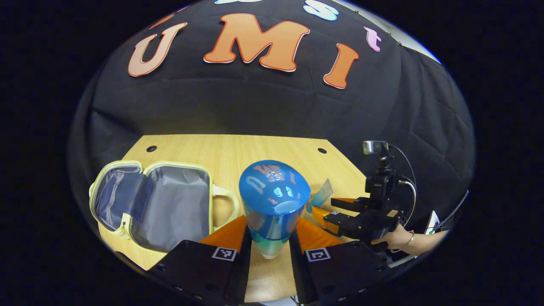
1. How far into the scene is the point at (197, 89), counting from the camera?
Somewhere near 18 inches.
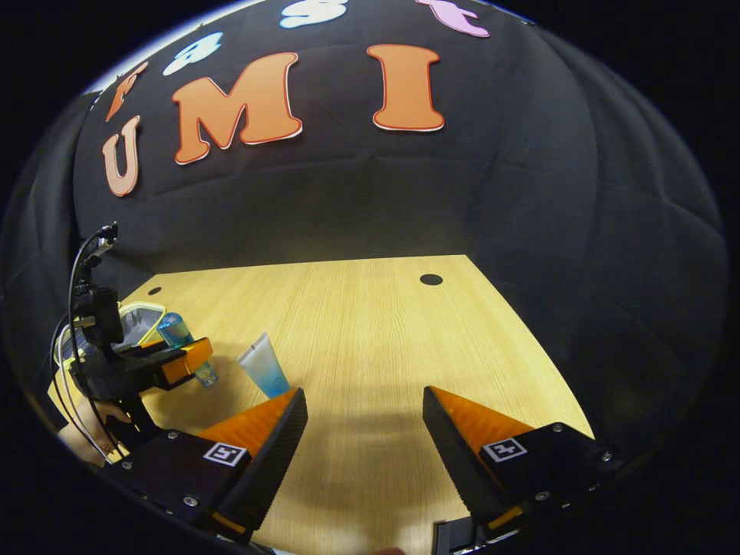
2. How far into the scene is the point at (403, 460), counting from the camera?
Somewhere near 8 inches.
